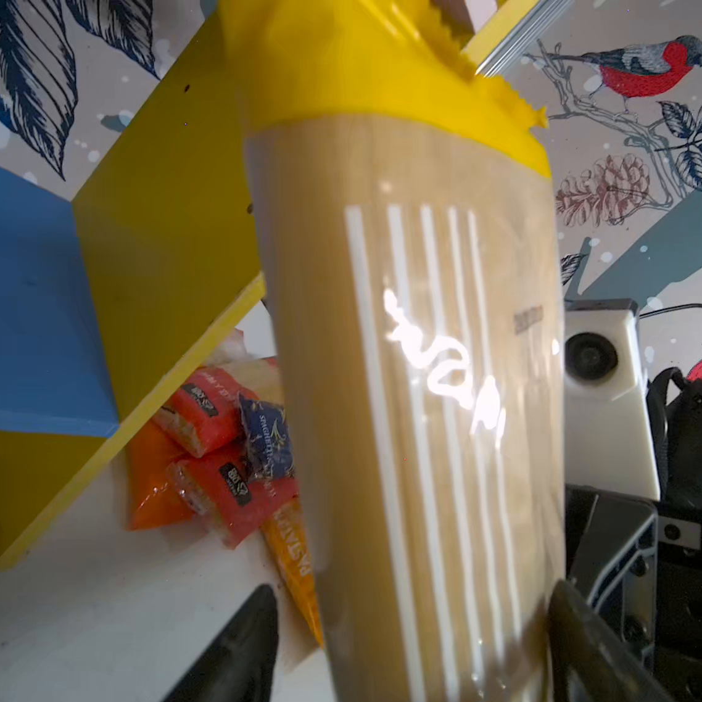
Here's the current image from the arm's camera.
[request] Does the orange bag near x=159, y=507 appear somewhere other than right of the photo's centre?
[reply] Yes
[request] In a right-to-left scan of the image, is the orange bag near x=159, y=507 met before or after the midpoint?
[reply] After
